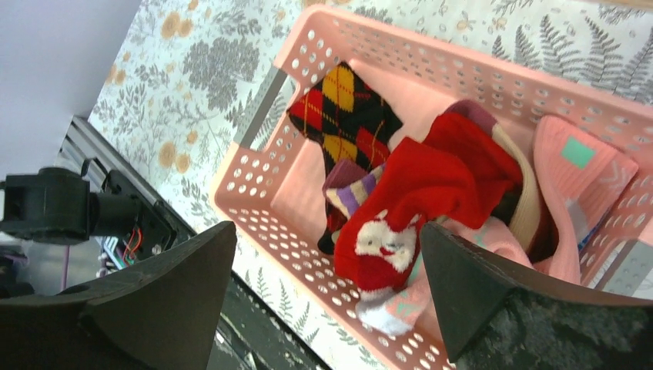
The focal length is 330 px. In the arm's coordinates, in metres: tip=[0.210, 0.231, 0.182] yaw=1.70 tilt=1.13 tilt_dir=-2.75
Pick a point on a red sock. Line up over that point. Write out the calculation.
Red sock: pixel (450, 173)
Where the gripper would land: (396, 237)
Gap right in the picture ≈ 0.042 m
Gap up in the picture ≈ 0.037 m
Picture right, in the arm's axes = (cos(yaw), sin(yaw)) = (cos(1.70), sin(1.70)) = (-0.129, 0.992)
Picture up, in the arm's axes = (-sin(yaw), cos(yaw)) = (-0.992, -0.129)
Move = gap right × picture right + gap up × picture up = 0.042 × (-0.129, 0.992) + 0.037 × (-0.992, -0.129) = (-0.042, 0.037) m
Goal = tip + move = (0.210, 0.231) + (-0.042, 0.037) = (0.168, 0.268) m
Length of the move = √((-0.042)² + 0.037²) = 0.056 m
Lined up to begin with (within 0.02 m)? 0.056 ≥ 0.02, so no
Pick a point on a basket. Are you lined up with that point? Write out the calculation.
Basket: pixel (266, 186)
Where the gripper would land: (396, 237)
Gap right in the picture ≈ -0.160 m
Gap up in the picture ≈ 0.060 m
Picture right, in the arm's axes = (cos(yaw), sin(yaw)) = (cos(1.70), sin(1.70)) = (-0.129, 0.992)
Picture up, in the arm's axes = (-sin(yaw), cos(yaw)) = (-0.992, -0.129)
Move = gap right × picture right + gap up × picture up = -0.160 × (-0.129, 0.992) + 0.060 × (-0.992, -0.129) = (-0.039, -0.166) m
Goal = tip + move = (0.210, 0.231) + (-0.039, -0.166) = (0.171, 0.065) m
Length of the move = √((-0.039)² + (-0.166)²) = 0.171 m
Lined up (within 0.02 m)? 0.171 ≥ 0.02, so no
